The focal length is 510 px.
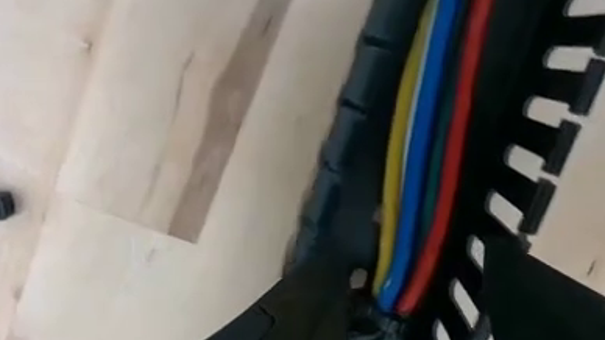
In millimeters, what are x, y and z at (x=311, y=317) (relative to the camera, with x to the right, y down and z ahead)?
(1, 20, 70)

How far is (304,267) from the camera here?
0.089m

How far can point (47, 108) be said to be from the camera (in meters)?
0.153

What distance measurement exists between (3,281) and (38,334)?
20 millimetres

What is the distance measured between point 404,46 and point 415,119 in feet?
0.071

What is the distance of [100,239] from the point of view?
0.528 ft

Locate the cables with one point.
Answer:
[437, 125]

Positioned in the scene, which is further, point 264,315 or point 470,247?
point 470,247

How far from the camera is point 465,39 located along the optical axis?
128 mm

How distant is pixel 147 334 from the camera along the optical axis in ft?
0.550

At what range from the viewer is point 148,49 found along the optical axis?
14.8cm

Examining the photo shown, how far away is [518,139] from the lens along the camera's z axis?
0.130 metres

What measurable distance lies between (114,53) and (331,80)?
60 millimetres

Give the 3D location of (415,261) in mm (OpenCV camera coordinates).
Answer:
(32, 26, 138)

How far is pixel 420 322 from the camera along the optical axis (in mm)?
143

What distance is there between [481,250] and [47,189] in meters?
0.126

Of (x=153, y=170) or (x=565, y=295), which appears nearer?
(x=565, y=295)

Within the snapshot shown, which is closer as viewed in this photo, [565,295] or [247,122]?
[565,295]
